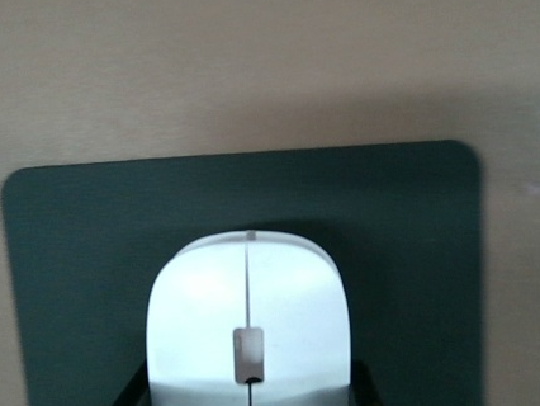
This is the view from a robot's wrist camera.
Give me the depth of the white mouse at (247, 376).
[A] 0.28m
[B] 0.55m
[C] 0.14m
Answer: C
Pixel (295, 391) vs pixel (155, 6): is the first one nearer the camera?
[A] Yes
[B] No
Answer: A
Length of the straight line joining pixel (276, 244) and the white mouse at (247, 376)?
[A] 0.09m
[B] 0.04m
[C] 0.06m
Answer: B
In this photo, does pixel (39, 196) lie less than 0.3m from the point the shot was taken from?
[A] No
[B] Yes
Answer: B
